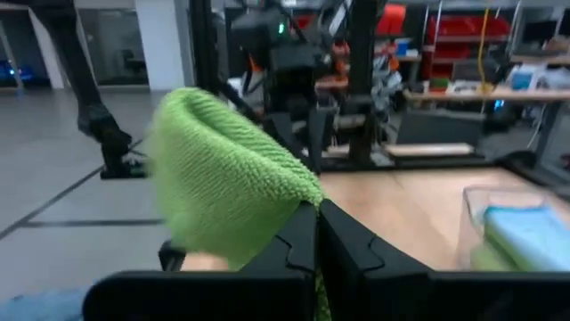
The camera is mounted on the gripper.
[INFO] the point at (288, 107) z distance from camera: 0.34 m
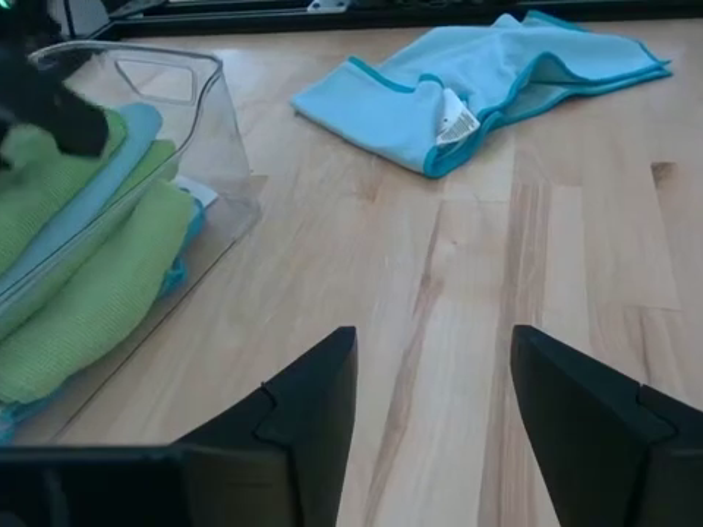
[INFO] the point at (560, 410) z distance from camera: 0.08 m
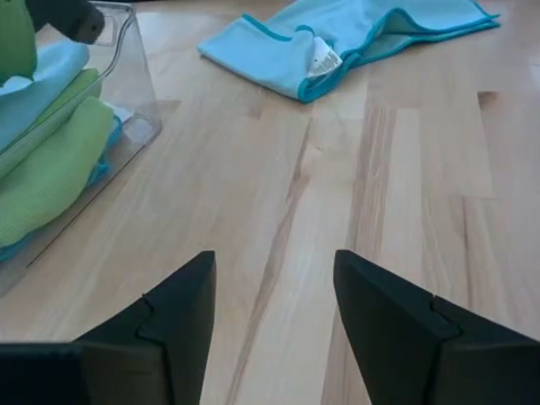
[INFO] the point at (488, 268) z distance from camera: 0.22 m
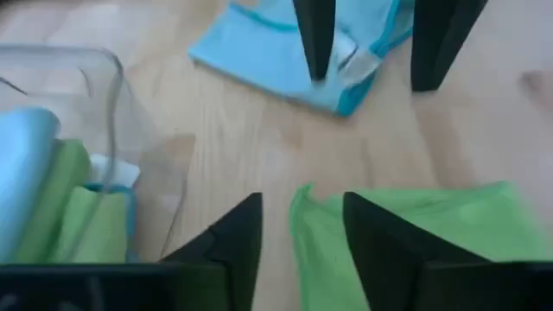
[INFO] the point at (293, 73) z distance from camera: 0.25 m
